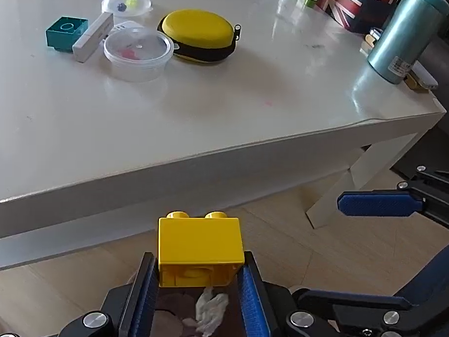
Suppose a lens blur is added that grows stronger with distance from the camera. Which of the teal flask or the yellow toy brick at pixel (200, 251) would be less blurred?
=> The yellow toy brick
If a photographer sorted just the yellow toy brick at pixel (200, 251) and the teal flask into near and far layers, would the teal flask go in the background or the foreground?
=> The background
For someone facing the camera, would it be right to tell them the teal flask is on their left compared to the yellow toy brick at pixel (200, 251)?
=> Yes
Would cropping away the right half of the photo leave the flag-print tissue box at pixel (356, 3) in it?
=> No
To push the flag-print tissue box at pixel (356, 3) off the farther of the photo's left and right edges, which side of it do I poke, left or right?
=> Right
